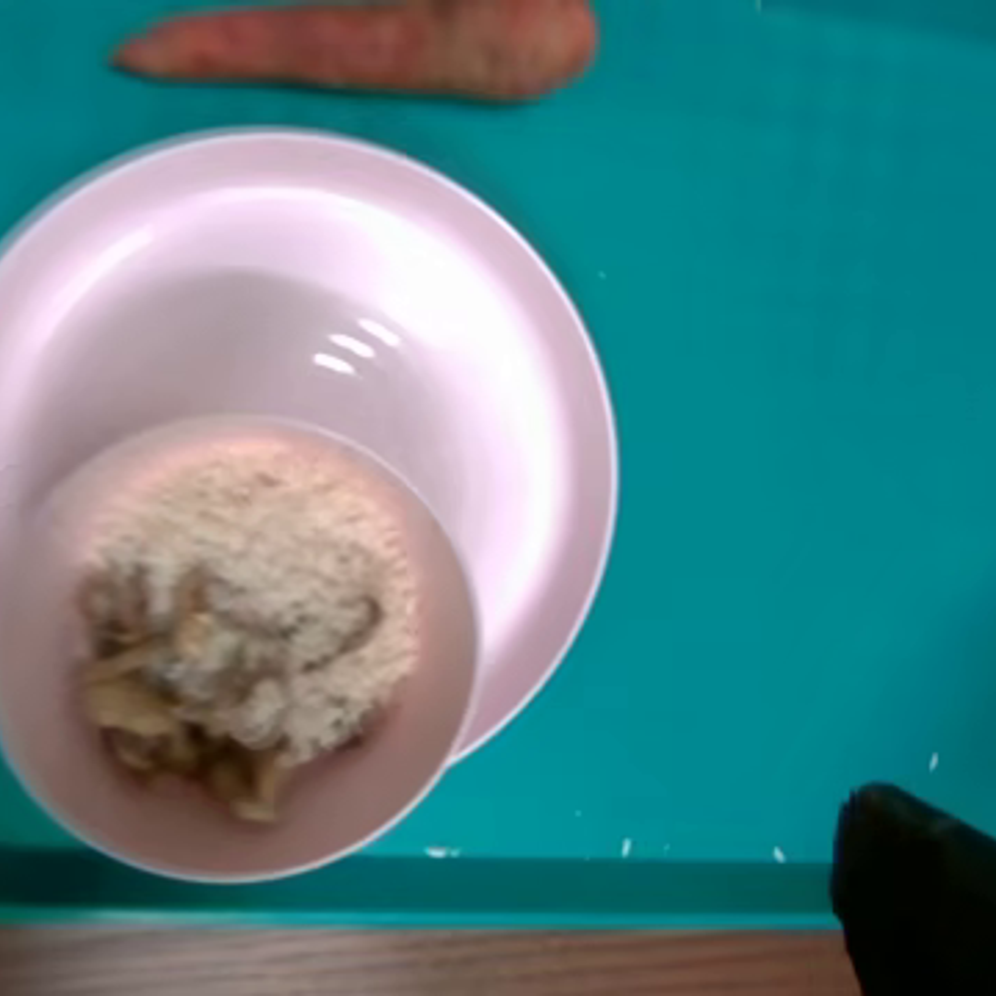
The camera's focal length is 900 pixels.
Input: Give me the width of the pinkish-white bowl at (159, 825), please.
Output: Best guess: 12.1 centimetres.
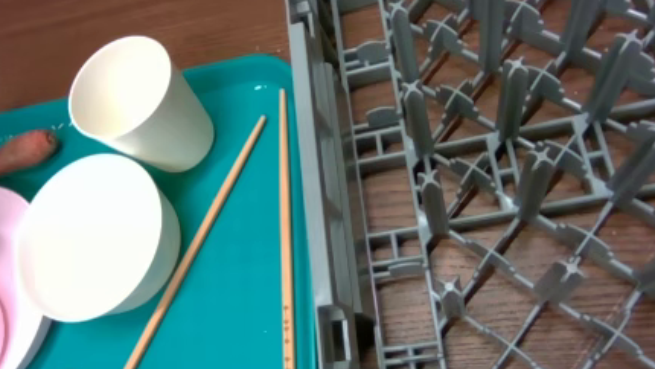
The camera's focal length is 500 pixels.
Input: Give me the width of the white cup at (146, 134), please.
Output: Best guess: 7.0 centimetres.
